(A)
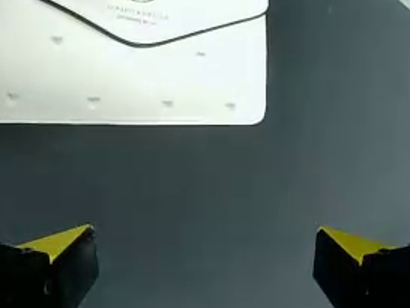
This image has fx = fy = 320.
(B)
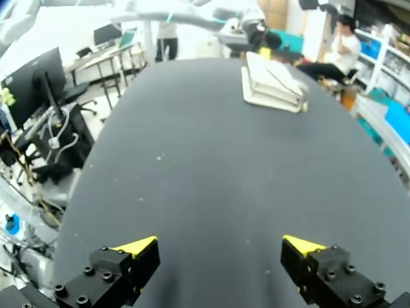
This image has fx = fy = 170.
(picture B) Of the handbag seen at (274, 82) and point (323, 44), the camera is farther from point (323, 44).
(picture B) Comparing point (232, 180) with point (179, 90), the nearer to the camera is point (232, 180).
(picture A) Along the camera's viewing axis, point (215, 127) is eleven inches out.
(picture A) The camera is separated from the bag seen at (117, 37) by six inches.
